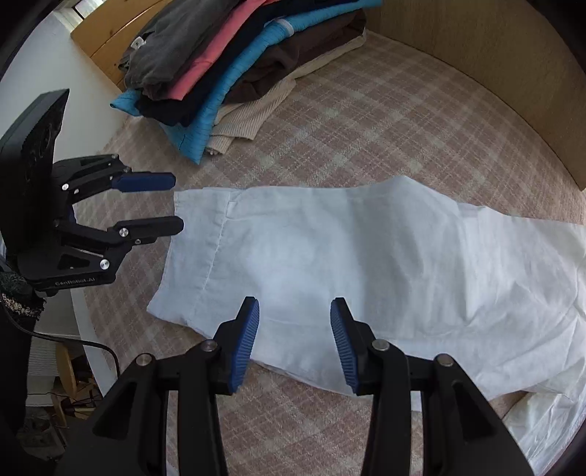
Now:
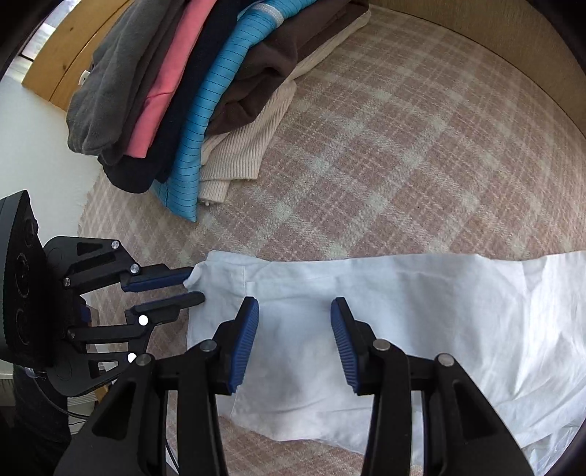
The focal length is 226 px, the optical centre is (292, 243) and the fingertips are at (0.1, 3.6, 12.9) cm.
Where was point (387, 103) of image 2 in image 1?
[359, 100]
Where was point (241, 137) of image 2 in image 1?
[248, 110]
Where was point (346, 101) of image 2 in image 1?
[329, 97]
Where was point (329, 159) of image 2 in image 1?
[309, 131]
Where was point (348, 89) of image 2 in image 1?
[332, 89]
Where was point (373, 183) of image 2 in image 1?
[337, 147]
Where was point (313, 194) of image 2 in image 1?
[292, 152]
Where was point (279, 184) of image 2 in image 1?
[269, 144]
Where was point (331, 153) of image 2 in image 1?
[310, 127]
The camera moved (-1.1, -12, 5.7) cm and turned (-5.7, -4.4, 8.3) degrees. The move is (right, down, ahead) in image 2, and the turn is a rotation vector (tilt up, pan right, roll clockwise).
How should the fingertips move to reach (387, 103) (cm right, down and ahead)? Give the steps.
In image 1: (359, 100)
Lens distortion: too large to triangulate
Estimated depth ~ 11.4 cm
Right of the camera ~ 6.1 cm
Down from the camera ~ -9.0 cm
Offset = (right, down, depth) - fingertips = (6.1, -9.0, 11.4) - (0.1, 3.6, 12.9) = (6.0, -12.6, -1.5) cm
If I closed now, would that point be between the fingertips? no
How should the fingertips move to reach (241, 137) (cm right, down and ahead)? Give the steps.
In image 1: (248, 110)
Lens distortion: too large to triangulate
Estimated depth ~ 14.0 cm
Right of the camera ~ -3.5 cm
Down from the camera ~ -7.3 cm
Offset = (right, down, depth) - fingertips = (-3.5, -7.3, 14.0) - (0.1, 3.6, 12.9) = (-3.6, -10.9, 1.1) cm
If I closed now, would that point be between the fingertips? no
